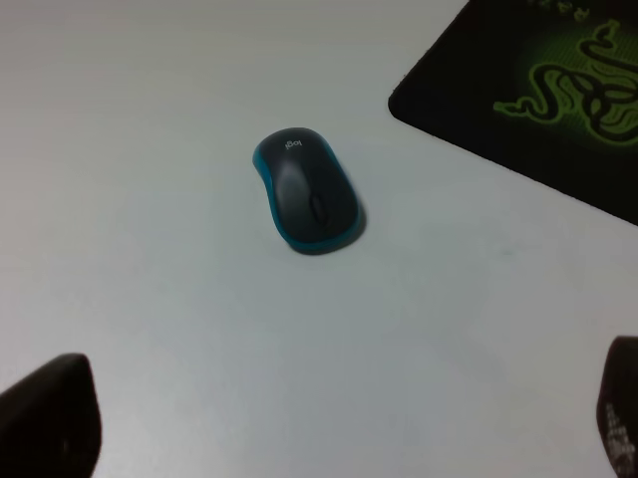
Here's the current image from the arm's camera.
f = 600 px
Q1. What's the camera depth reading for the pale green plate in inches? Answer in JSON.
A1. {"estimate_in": null}

Q2. Where in the image do you see the mouse, and how far from the camera (in inches)? Answer in JSON.
A2. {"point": [306, 190], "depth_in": 15.3}

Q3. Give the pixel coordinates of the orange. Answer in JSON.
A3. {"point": null}

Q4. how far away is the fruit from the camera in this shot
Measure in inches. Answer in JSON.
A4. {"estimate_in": null}

